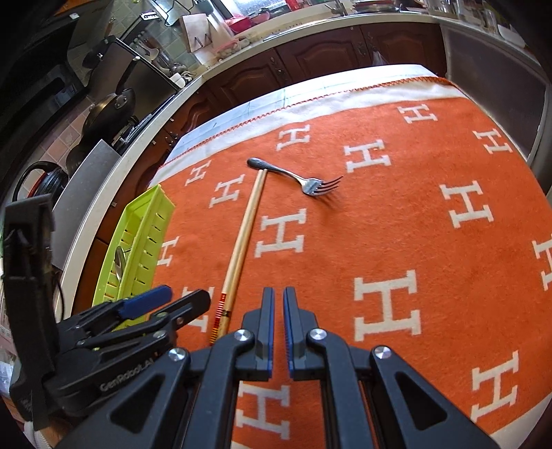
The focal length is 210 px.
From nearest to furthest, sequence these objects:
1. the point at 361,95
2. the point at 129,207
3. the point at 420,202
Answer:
1. the point at 420,202
2. the point at 361,95
3. the point at 129,207

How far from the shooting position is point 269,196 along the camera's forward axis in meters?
0.222

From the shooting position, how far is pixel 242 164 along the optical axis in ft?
0.916

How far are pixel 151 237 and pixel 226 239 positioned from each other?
0.417ft

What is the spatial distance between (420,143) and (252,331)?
232 mm

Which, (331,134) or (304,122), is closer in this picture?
(331,134)

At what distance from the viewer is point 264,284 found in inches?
6.81

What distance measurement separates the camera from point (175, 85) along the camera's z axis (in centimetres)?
67.5

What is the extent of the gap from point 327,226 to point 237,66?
2.981 ft

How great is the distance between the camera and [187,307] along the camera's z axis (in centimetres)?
13.4

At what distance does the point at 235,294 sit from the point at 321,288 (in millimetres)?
76

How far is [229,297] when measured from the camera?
17.5 cm

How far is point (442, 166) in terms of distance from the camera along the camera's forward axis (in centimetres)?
14.7

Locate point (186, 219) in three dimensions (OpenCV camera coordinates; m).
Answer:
(-0.126, -0.026, 0.276)

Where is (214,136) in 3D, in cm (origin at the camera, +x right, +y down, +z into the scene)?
(-12.8, -20.7, 38.5)

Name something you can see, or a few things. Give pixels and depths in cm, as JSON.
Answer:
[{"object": "kitchen counter", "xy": [241, 58], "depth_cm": 63.8}, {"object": "fork", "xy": [298, 177], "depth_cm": 21.4}, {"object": "chopsticks", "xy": [241, 241], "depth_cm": 20.1}]

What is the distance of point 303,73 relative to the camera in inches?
27.03

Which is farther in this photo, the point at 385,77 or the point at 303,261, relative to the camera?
the point at 385,77
